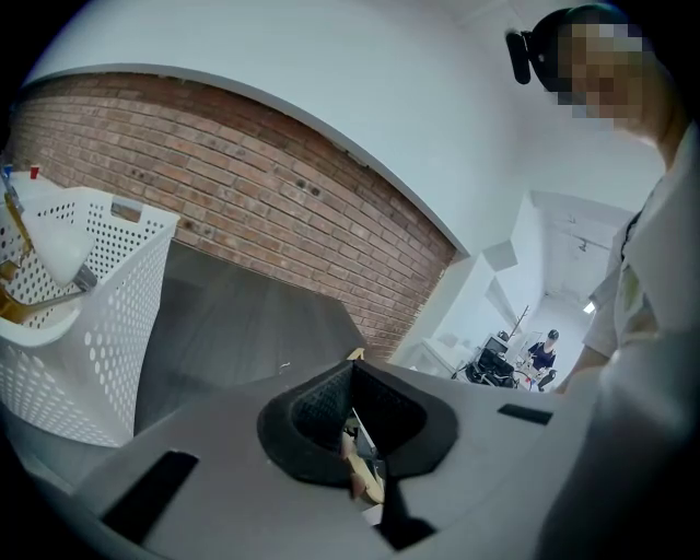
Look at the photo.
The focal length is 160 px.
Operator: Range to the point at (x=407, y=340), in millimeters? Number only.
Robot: 1241
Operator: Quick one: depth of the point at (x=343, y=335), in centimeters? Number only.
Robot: 60.2
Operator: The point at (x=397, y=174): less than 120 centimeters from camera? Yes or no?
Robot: yes
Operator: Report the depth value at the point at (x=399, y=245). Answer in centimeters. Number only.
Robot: 93.9
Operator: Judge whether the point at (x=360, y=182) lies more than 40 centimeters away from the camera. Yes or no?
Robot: yes
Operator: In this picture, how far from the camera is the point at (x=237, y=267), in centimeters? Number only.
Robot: 64.1
